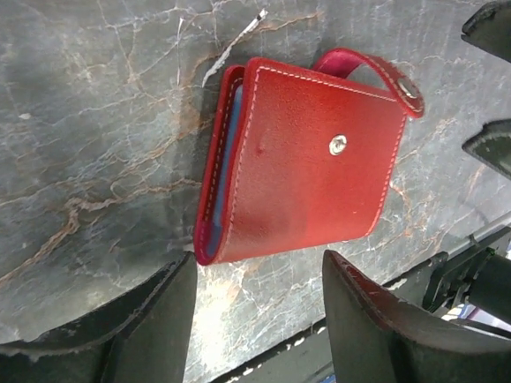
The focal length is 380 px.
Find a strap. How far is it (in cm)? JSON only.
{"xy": [341, 59], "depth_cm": 15.5}
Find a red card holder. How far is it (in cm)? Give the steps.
Pixel: (299, 172)
Opposite edges: (293, 249), (331, 50)
Apparent size = √((331 - 293)² + (249 - 50)²) = 203 px
Real size ≈ 8.3 cm
Distance = focal length × real size / apparent size = 380 × 8.3 / 203 = 15.5 cm
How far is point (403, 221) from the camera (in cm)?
27.2
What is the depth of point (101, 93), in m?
0.11
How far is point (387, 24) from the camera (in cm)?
17.7
